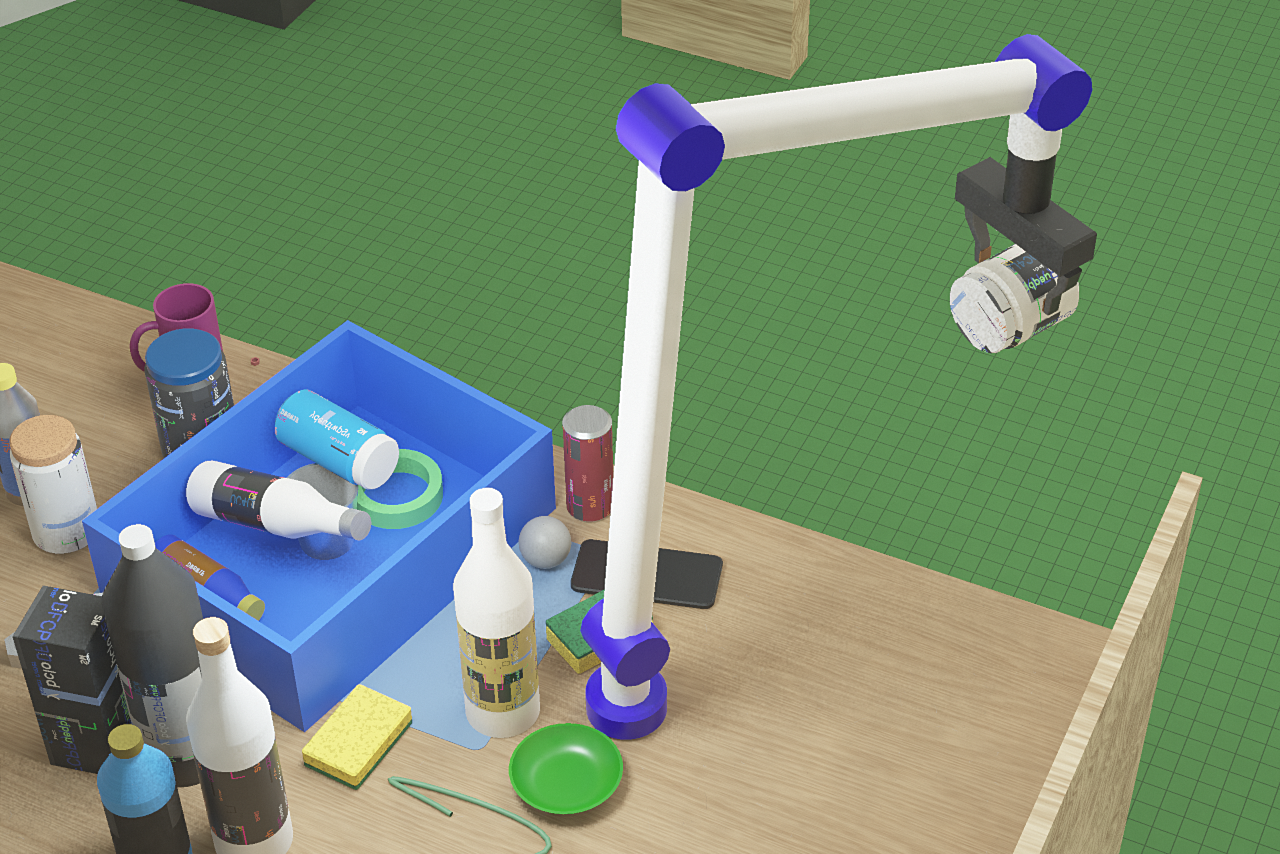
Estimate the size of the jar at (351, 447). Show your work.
Physical span ≈ 14.0 cm
Edges: (280, 407), (392, 471)
Span in pixels = sqrt((392 - 280)^2 + (471 - 407)^2) = 129 px
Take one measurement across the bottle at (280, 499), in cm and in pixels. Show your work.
Physical span ≈ 5.9 cm
Edges: (272, 533), (286, 478)
Span in pixels = sqrt((286 - 272)^2 + (533 - 478)^2) = 57 px
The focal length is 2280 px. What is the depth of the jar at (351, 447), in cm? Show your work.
Distance from the camera = focal length * physical span / span in pixels = 2280 * 14.0 / 129 = 247.4 cm
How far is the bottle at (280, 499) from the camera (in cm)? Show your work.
Distance from the camera = focal length * physical span / span in pixels = 2280 * 5.9 / 57 = 236.0 cm
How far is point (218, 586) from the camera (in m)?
2.379
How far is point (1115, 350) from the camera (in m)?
3.856
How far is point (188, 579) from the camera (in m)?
2.122
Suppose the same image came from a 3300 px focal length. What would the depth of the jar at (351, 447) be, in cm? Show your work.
Distance from the camera = focal length * physical span / span in pixels = 3300 * 14.0 / 129 = 358.1 cm
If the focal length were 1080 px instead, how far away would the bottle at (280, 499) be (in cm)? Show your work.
Distance from the camera = focal length * physical span / span in pixels = 1080 * 5.9 / 57 = 111.8 cm
